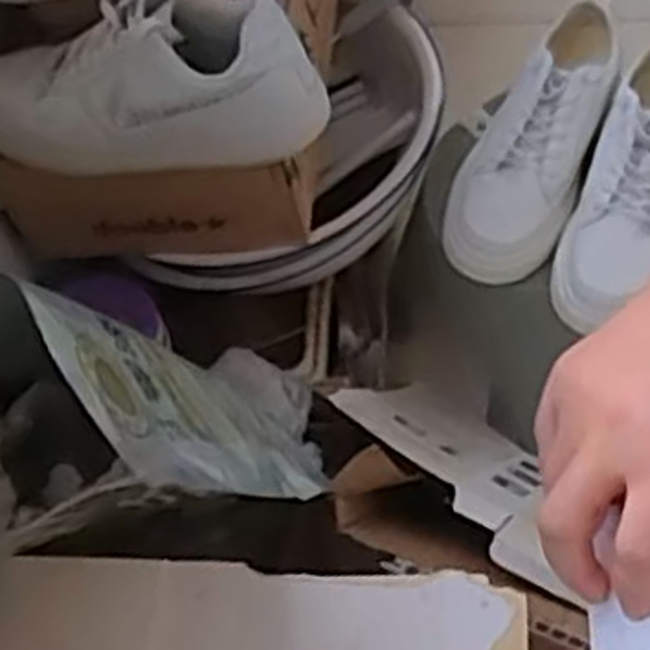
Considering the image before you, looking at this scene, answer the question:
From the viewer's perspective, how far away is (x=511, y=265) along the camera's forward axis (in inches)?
37.52

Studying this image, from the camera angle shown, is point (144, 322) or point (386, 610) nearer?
point (386, 610)

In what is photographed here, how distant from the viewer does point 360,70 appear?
3.672 ft

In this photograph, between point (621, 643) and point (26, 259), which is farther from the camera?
point (26, 259)

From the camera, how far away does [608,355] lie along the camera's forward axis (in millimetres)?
420

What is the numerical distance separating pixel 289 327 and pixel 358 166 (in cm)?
16.9

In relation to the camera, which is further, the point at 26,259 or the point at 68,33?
the point at 26,259

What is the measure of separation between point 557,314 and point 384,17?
13.84 inches

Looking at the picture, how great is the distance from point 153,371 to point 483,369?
1.695 feet

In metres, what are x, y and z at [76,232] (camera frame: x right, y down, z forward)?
(-0.206, -0.077, 0.934)

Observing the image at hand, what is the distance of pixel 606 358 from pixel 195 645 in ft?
1.10

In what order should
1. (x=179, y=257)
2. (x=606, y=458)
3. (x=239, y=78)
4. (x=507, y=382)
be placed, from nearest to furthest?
(x=606, y=458)
(x=239, y=78)
(x=179, y=257)
(x=507, y=382)

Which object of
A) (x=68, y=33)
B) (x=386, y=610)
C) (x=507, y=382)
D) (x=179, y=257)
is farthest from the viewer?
(x=507, y=382)

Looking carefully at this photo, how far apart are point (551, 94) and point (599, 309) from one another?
20.2 centimetres

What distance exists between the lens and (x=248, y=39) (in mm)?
730

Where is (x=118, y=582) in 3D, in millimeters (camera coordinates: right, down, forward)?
(-119, 149, 664)

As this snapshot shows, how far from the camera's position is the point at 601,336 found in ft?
1.41

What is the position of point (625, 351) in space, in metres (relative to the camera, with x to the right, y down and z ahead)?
(0.114, 0.010, 0.417)

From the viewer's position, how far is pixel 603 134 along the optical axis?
948 millimetres

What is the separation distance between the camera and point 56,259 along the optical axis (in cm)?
97.5

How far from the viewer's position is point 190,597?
659mm

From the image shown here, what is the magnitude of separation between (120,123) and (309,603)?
0.36 m

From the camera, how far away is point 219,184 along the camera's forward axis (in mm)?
863
